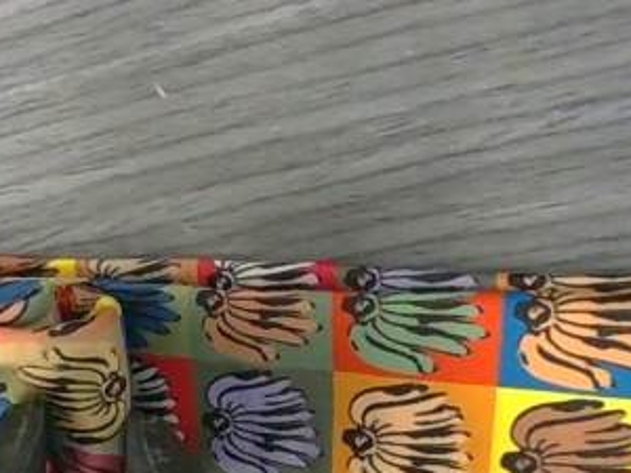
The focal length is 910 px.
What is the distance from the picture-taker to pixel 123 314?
14.2cm

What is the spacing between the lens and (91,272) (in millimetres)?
148

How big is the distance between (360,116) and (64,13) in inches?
1.98

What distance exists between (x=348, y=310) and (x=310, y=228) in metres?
0.016

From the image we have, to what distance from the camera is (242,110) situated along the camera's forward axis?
0.464 ft

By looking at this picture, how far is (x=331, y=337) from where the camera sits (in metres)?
0.135

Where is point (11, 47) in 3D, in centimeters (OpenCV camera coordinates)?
(-5.0, -3.2, 14.7)

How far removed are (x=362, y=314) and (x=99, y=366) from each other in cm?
3.9

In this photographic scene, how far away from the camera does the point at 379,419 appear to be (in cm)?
13.5

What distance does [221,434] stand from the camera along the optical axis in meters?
0.143

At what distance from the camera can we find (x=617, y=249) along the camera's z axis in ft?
0.441

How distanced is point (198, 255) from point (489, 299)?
4.5 cm

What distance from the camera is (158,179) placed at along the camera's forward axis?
0.146 m

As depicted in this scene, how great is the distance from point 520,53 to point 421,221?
0.084ft

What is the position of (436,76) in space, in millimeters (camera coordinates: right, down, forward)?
(16, -22, 135)

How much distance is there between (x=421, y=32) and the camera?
0.441ft

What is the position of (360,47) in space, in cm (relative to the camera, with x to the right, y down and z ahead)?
(0.5, -2.6, 13.6)

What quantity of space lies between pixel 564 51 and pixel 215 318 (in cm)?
5.9
